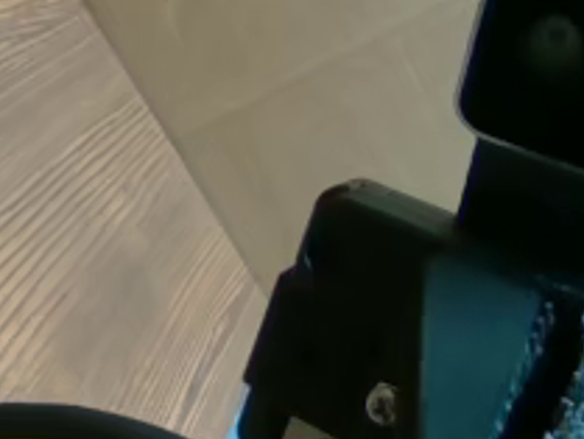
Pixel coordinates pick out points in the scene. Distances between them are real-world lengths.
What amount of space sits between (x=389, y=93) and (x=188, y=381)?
0.300m

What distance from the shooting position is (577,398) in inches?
5.46

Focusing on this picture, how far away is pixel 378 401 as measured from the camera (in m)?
0.177

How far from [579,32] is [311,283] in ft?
0.215

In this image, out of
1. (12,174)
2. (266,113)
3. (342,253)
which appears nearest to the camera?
(342,253)

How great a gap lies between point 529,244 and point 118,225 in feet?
1.887

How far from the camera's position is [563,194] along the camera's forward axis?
169mm

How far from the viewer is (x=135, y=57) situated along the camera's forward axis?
83.6 cm

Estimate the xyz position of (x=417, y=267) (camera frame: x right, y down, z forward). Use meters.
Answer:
(0.021, 0.008, 0.171)

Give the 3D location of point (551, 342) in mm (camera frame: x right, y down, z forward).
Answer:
(39, 19, 154)

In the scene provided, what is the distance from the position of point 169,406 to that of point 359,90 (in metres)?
0.321

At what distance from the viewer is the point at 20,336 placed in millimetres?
565

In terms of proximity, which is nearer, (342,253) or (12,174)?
(342,253)

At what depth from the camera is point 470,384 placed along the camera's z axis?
0.460ft

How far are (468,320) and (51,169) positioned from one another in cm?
55.8

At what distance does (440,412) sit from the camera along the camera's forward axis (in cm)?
13.5

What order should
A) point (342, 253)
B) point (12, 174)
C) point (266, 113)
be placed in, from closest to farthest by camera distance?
point (342, 253)
point (12, 174)
point (266, 113)

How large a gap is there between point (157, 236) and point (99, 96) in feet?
0.434

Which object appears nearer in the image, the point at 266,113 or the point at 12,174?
the point at 12,174

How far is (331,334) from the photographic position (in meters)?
0.185

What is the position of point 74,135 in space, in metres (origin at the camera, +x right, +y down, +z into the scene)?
(-0.175, -0.068, 0.714)

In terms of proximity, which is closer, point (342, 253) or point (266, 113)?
point (342, 253)

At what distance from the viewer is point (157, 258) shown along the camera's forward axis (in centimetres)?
75.6
